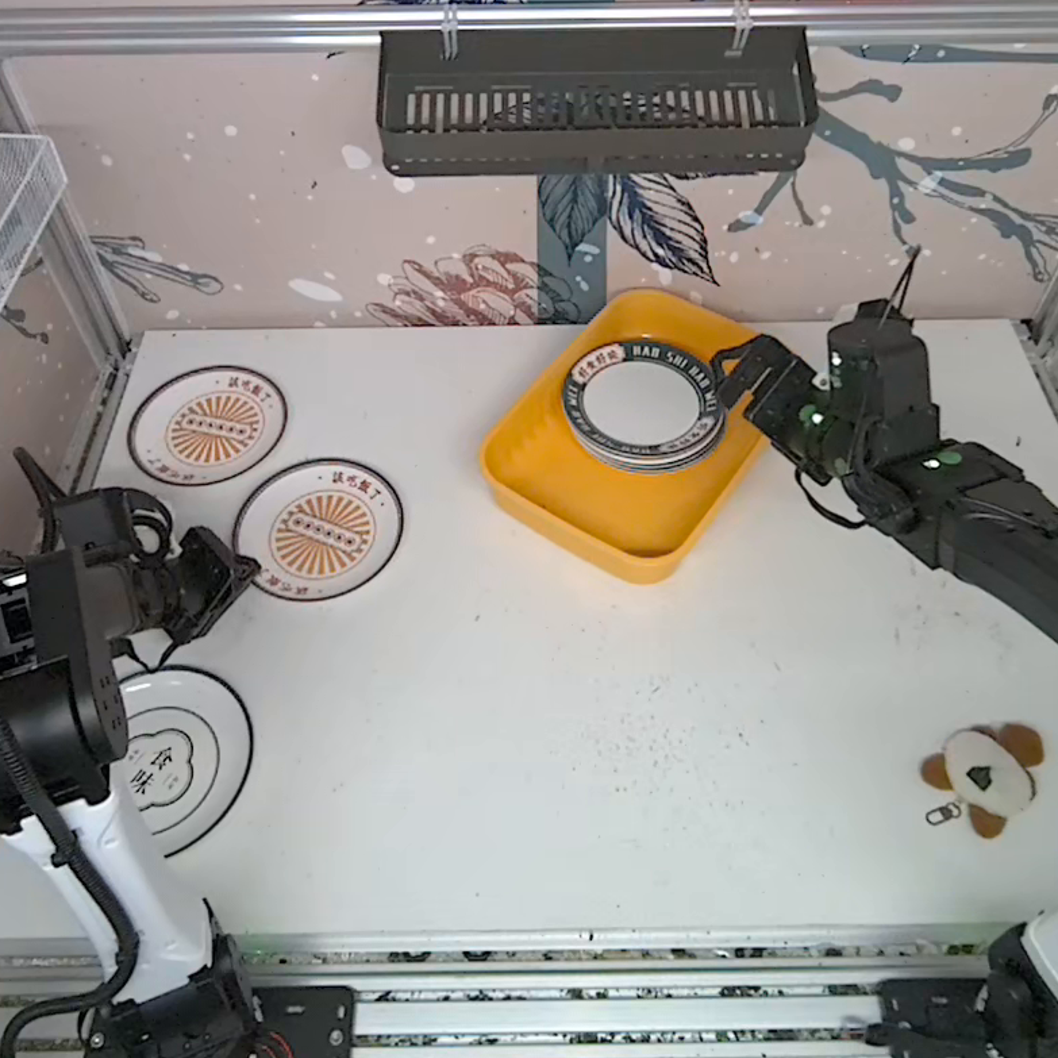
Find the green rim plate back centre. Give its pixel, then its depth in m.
(626, 461), 1.051 m
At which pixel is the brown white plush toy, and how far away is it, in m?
(989, 770), 0.845 m
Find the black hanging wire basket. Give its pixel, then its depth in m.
(493, 103), 0.952 m
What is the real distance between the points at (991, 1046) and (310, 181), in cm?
101.3
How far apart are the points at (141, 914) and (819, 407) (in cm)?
57.8
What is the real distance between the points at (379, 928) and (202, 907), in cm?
18.3
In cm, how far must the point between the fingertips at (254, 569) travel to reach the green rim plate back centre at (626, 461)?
40.4
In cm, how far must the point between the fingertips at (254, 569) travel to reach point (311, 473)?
12.6
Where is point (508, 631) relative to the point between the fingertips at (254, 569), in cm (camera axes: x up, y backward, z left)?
-5.5, 4.2, -26.3
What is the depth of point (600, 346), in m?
1.150
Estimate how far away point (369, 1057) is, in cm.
74.6
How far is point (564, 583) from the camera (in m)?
1.002
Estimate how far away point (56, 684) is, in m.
0.521
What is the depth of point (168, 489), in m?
1.070
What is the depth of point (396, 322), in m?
1.255
